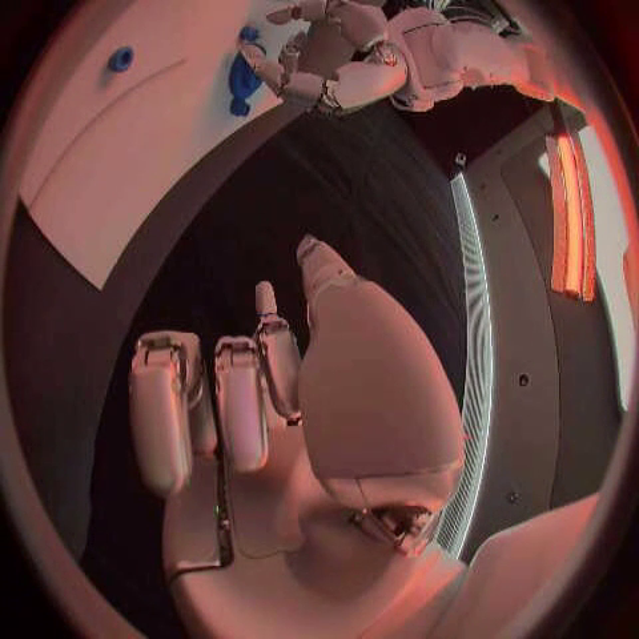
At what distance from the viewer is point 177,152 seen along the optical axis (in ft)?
0.405
